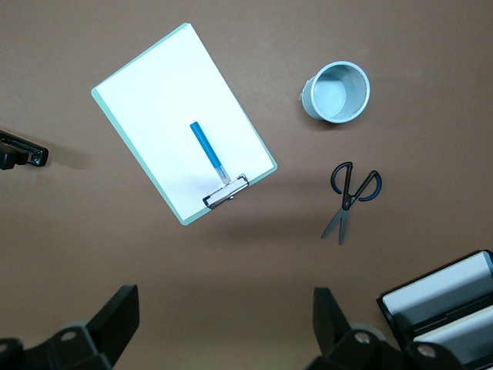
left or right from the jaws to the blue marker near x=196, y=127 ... left
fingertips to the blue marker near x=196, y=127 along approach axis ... 0.40 meters
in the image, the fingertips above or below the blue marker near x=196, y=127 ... below
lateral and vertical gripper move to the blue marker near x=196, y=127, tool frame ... 0.08 meters left and 0.12 meters up
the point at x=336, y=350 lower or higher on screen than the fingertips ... lower
